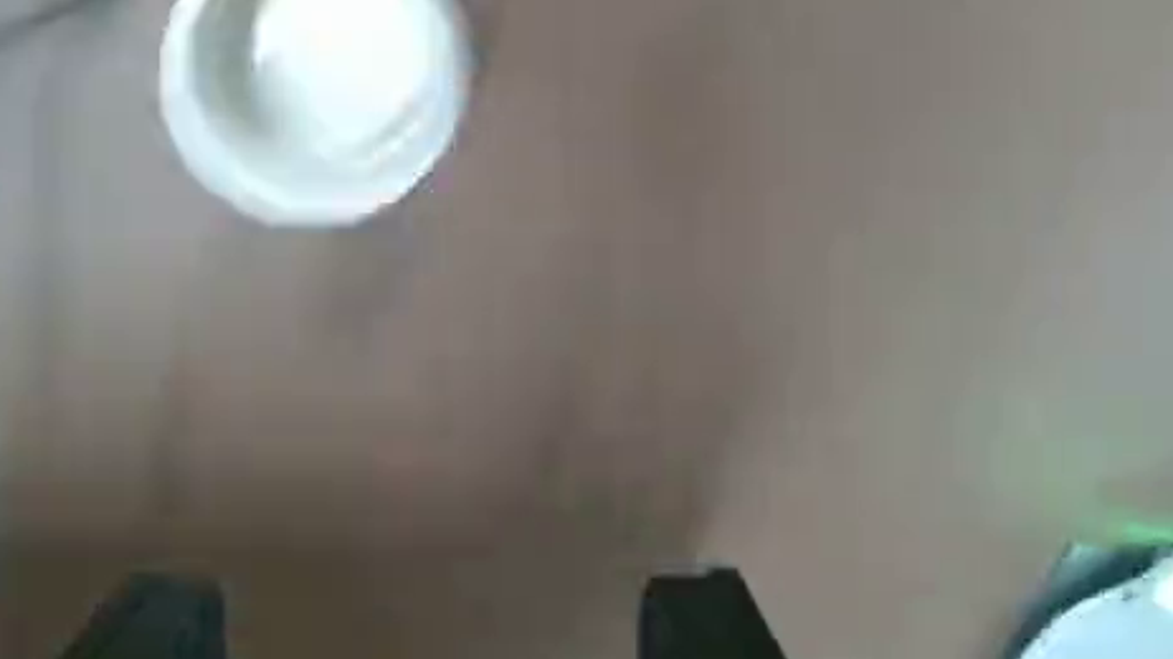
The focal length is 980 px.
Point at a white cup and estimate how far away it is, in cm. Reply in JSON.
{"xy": [317, 46], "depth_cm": 39.3}
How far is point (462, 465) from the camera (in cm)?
47.1
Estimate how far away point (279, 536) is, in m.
0.470
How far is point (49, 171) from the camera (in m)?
0.397
